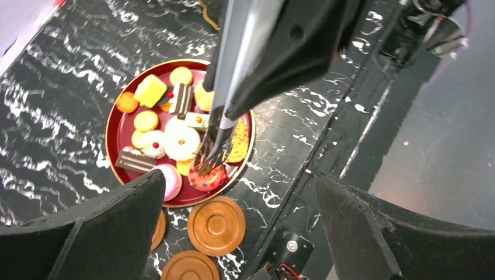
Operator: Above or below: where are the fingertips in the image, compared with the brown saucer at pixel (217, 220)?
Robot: above
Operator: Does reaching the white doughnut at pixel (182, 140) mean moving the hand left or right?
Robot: left
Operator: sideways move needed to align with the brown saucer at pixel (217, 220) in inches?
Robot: left by 1.8
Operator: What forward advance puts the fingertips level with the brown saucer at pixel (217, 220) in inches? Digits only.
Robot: 4.3
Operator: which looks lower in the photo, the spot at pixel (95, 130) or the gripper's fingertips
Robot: the gripper's fingertips
